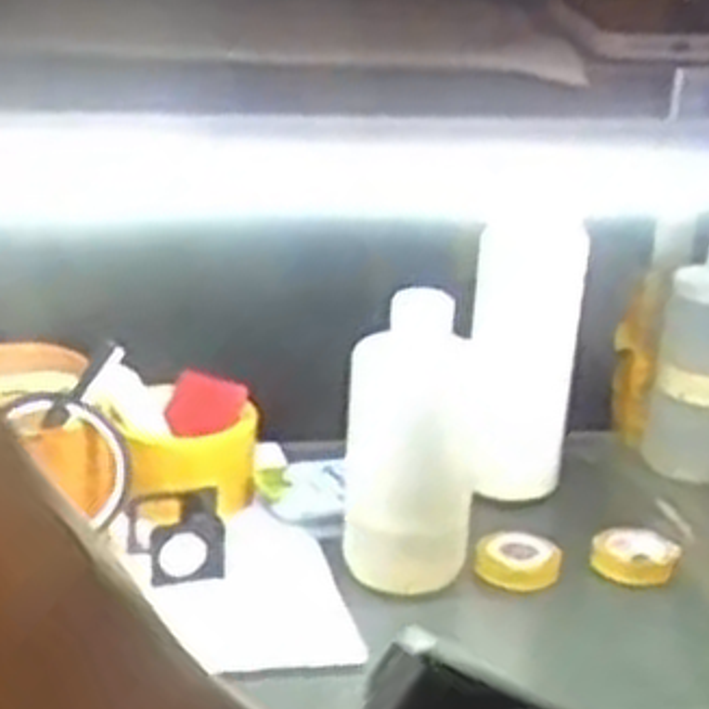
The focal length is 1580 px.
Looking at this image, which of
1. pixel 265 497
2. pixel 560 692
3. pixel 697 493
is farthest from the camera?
pixel 697 493

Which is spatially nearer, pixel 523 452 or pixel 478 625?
pixel 478 625

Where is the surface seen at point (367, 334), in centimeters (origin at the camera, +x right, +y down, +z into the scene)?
(0.8, -1.1, 94.4)

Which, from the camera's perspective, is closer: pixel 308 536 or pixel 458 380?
pixel 308 536

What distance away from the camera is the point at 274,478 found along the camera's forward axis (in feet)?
3.401

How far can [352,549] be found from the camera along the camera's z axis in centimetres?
97.0

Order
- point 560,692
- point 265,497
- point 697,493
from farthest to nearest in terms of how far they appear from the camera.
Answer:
1. point 697,493
2. point 265,497
3. point 560,692

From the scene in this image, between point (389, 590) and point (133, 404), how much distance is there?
20.2 cm

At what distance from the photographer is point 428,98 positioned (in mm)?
1236

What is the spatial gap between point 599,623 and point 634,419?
292 millimetres

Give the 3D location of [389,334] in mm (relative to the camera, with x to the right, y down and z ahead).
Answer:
(20, -11, 933)

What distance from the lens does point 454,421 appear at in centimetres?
107.7

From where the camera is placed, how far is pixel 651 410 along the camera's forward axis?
1.183 metres

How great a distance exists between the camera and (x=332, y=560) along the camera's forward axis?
967mm

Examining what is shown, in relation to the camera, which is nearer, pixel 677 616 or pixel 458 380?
pixel 677 616

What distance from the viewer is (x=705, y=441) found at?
1158 mm

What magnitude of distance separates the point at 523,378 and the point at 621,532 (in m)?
0.120

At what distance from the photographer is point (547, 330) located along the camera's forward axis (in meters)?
1.050

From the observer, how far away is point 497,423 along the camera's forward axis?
42.76 inches

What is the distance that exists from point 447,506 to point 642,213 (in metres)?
0.367

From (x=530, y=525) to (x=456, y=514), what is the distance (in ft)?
0.287

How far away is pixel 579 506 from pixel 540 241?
18.0 centimetres

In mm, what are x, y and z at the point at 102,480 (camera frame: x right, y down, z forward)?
(-147, 73, 917)
